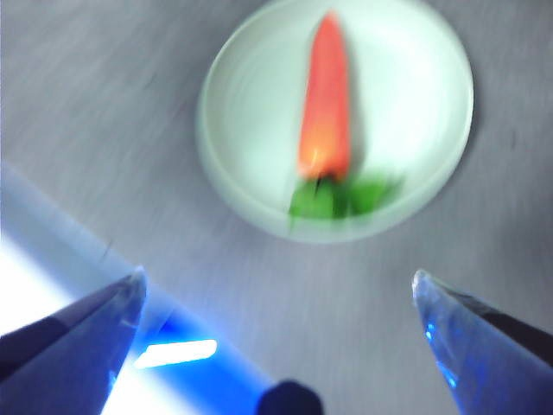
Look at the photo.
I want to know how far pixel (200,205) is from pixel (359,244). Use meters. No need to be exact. They're about 0.13 meters apart.
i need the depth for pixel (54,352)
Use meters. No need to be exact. That's 0.07 meters.
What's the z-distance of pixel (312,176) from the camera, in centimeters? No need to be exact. That's 27 centimeters.
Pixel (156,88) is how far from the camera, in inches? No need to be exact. Around 14 inches.
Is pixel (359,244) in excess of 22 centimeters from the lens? Yes.
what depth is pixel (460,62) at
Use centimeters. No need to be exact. Estimated at 27 centimeters.
